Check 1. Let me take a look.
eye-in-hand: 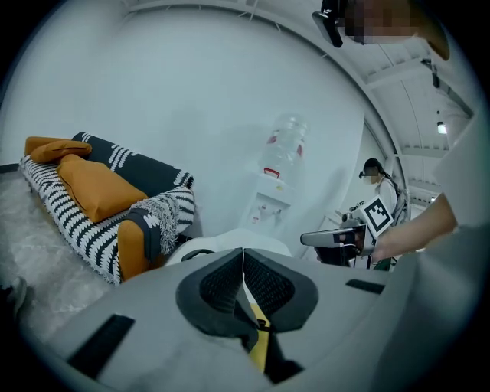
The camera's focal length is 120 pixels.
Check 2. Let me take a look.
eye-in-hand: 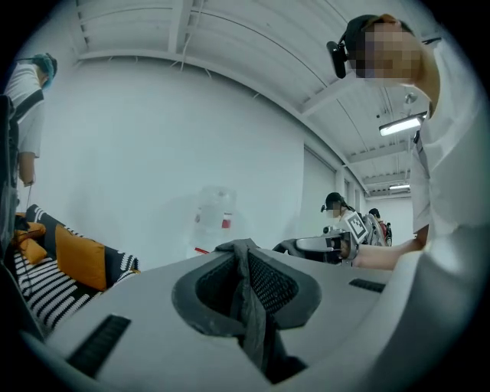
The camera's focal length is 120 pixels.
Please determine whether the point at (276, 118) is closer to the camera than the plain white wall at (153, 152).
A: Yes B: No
B: No
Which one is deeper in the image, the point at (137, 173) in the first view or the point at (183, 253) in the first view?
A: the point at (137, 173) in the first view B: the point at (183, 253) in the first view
A: the point at (137, 173) in the first view
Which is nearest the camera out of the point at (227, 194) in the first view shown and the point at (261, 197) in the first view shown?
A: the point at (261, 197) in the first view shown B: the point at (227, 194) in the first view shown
A: the point at (261, 197) in the first view shown
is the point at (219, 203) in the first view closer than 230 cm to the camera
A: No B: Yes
B: Yes
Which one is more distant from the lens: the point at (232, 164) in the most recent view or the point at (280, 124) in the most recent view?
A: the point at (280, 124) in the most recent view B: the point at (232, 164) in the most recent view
A: the point at (280, 124) in the most recent view
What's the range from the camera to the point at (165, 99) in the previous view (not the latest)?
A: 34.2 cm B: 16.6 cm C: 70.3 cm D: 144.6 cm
C: 70.3 cm
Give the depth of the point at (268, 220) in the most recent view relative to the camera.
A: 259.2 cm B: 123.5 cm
B: 123.5 cm
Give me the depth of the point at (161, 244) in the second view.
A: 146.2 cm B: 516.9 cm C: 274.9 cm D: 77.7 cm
D: 77.7 cm
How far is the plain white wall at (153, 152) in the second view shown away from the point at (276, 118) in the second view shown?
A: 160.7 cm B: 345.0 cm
A: 160.7 cm
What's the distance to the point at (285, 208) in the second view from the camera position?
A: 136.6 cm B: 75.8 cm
A: 136.6 cm
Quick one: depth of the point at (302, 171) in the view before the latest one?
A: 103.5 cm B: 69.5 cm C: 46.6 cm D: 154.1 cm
A: 103.5 cm
